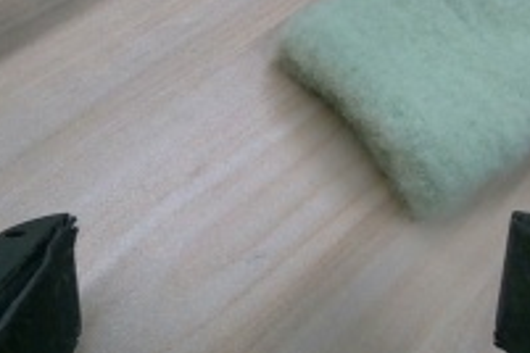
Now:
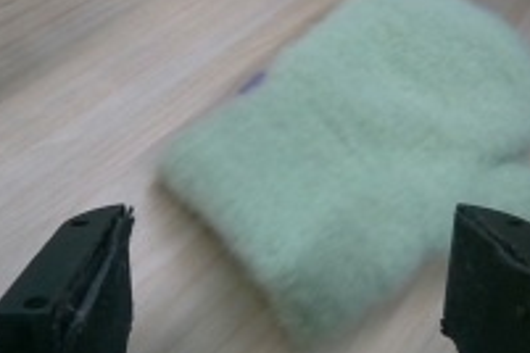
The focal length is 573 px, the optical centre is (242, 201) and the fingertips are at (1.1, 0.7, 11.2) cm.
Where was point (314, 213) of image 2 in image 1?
[436, 83]
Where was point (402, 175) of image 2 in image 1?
[523, 52]
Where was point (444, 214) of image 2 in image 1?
out of view
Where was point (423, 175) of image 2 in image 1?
out of view
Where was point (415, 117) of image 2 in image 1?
out of view
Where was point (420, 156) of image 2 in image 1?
out of view
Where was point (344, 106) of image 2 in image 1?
out of view
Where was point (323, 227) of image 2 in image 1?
[445, 96]
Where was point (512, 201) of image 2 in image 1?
out of view
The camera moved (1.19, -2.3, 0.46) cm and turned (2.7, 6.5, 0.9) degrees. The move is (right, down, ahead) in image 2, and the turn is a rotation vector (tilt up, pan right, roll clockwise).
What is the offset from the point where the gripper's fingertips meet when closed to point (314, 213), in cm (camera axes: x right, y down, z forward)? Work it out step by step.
Match in image 1: (436, 83)
Lens distortion: small
Without the rotation = (436, 83) rotated by (-2.7, -6.5, -0.9) degrees = (363, 112)
Shift in y = 112 - 213 = -101 px
Pixels from centre = 112 - 201 = -89 px
Depth = (focal length × move down - pixels from centre × move ahead) / shift = (573 × (-2.3) - (-89) × 0.46) / (-101) = (-1317.9 - (-40.94)) / (-101) = -1276.96 / (-101) = 12.6 cm
Right of the camera = (x - centre x) × depth / focal length = (314 - 242) × 12.6 / 573 = 1.6 cm
Down from the camera = (y - centre y) × depth / focal length = (213 - 201) × 12.6 / 573 = 0.3 cm
Offset = (right, down, depth) - fingertips = (1.6, 0.3, 12.6) - (1.1, 0.7, 11.2) = (0.5, -0.4, 1.4) cm
Is that point where the fingertips would close? no
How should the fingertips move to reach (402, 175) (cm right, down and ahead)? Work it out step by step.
Match in image 1: (523, 52)
Lens distortion: small
Without the rotation = (523, 52) rotated by (-2.7, -6.5, -0.9) degrees = (442, 83)
Shift in y = 83 - 175 = -92 px
Pixels from centre = 83 - 201 = -118 px
Depth = (focal length × move down - pixels from centre × move ahead) / shift = (573 × (-2.3) - (-118) × 0.46) / (-92) = (-1317.9 - (-54.28)) / (-92) = -1263.62 / (-92) = 13.7 cm
Right of the camera = (x - centre x) × depth / focal length = (402 - 242) × 13.7 / 573 = 3.8 cm
Down from the camera = (y - centre y) × depth / focal length = (175 - 201) × 13.7 / 573 = -0.6 cm
Offset = (right, down, depth) - fingertips = (3.8, -0.6, 13.7) - (1.1, 0.7, 11.2) = (2.7, -1.3, 2.5) cm
Is that point where the fingertips would close? no
